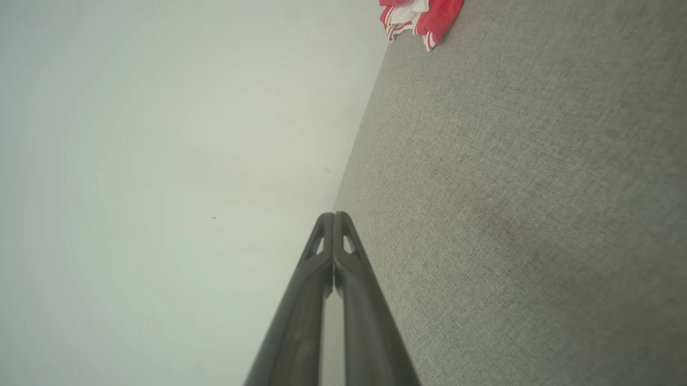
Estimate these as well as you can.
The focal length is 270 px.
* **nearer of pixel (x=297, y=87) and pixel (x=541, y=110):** pixel (x=541, y=110)
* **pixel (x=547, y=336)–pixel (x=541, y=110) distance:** 12.4 centimeters
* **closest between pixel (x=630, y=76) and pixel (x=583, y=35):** pixel (x=630, y=76)
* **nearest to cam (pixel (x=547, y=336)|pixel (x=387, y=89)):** pixel (x=547, y=336)
